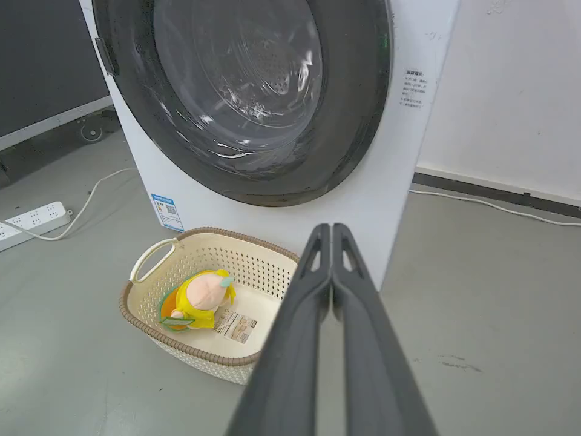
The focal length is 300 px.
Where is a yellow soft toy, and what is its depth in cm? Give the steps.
Location: (192, 303)
Opposite edges: (197, 274), (199, 328)
Apparent size = √((199 - 197)² + (328 - 274)²) = 54 px
Real size ≈ 9.9 cm
Distance = focal length × real size / apparent size = 300 × 9.9 / 54 = 55.0 cm
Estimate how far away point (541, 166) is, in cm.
90.8
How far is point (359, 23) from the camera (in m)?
0.34
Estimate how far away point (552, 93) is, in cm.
79.0
